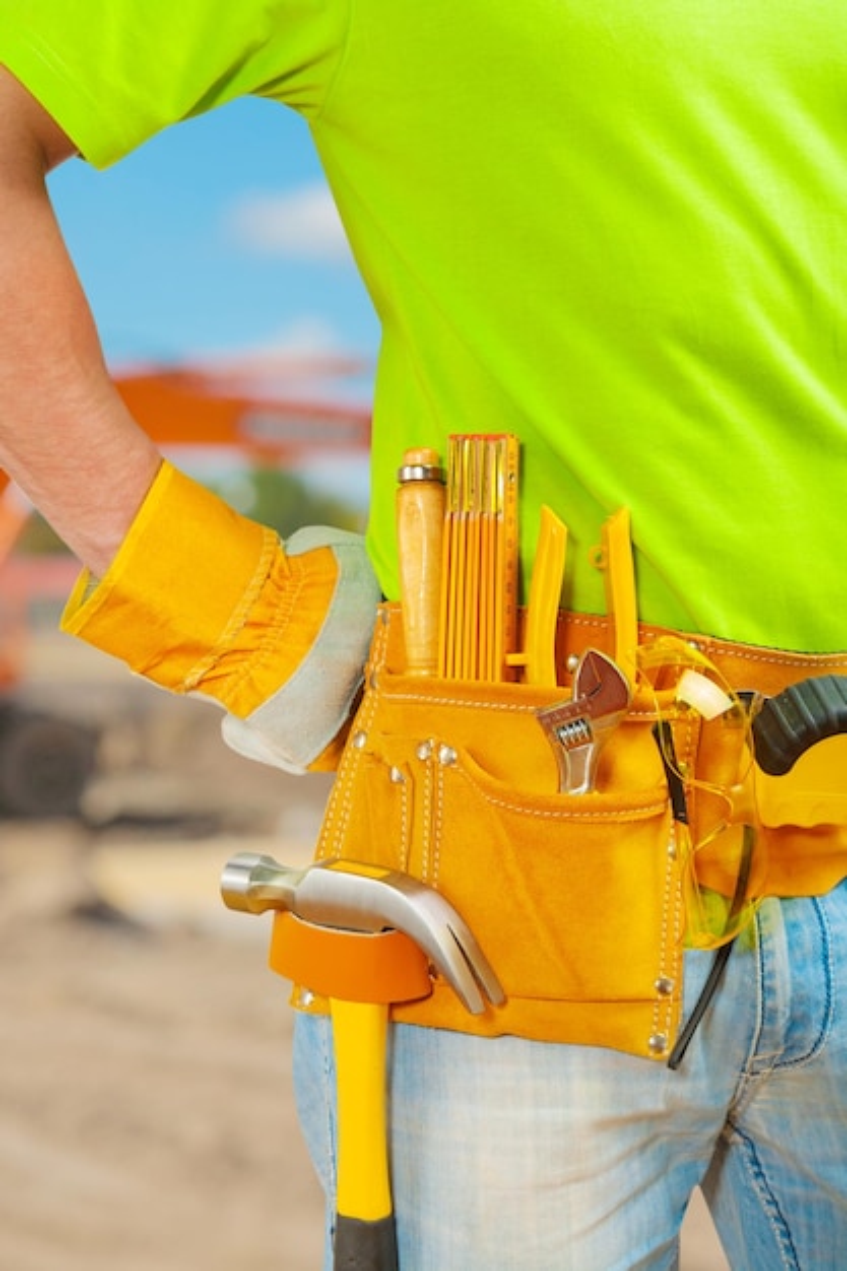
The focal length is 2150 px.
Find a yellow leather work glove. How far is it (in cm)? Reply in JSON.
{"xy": [236, 618], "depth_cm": 108.3}
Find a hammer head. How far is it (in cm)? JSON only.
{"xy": [368, 912], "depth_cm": 101.7}
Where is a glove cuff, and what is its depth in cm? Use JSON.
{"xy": [175, 585], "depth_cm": 107.2}
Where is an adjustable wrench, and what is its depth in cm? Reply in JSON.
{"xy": [585, 719], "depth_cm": 99.5}
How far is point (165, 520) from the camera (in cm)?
107.4
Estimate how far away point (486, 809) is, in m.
1.025
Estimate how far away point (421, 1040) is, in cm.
103.6
